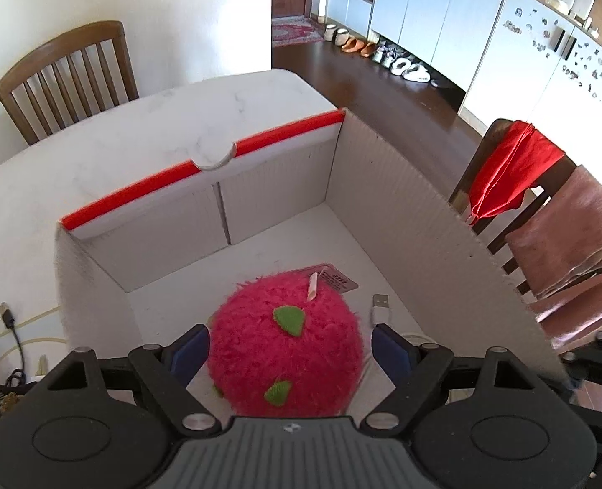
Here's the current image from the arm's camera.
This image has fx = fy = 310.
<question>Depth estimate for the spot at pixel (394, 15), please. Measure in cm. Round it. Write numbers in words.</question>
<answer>One hundred seventy-two centimetres</answer>
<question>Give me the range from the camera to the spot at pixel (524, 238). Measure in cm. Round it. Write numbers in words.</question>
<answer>Forty-five centimetres</answer>
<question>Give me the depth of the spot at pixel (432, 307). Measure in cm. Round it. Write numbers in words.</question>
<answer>Twenty centimetres</answer>
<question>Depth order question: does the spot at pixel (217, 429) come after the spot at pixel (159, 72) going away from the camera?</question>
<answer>No</answer>
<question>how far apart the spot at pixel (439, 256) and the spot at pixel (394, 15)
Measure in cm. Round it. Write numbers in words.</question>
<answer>Two hundred thirty-one centimetres</answer>
